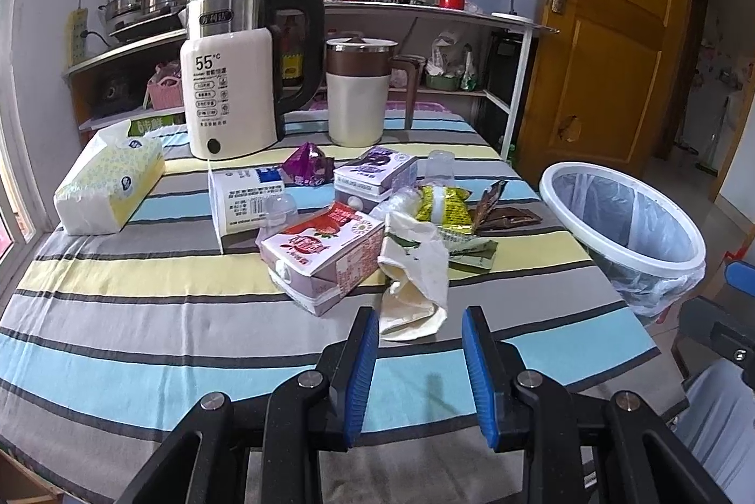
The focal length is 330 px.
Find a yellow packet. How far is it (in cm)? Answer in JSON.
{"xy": [443, 205], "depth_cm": 28.2}
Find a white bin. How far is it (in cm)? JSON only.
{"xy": [602, 201], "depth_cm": 47.7}
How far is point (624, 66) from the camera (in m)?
1.134
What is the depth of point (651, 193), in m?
0.425
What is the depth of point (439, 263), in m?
0.208
